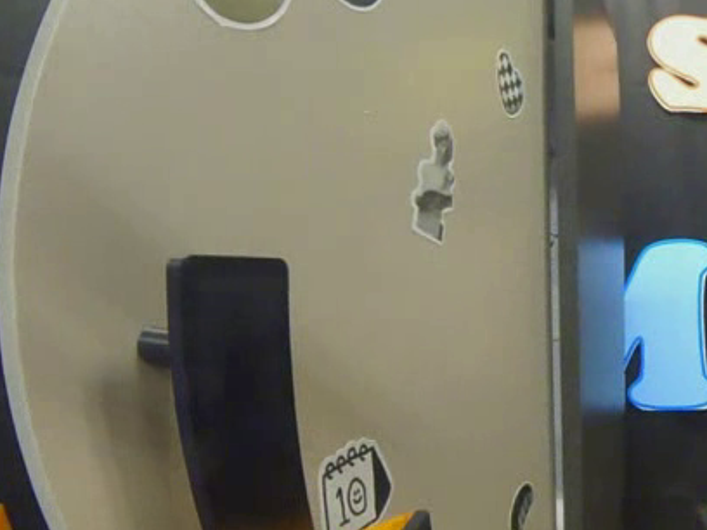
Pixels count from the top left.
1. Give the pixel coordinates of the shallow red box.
Not found
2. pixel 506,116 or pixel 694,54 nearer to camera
Pixel 506,116
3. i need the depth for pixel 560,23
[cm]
Approximately 36.4 cm
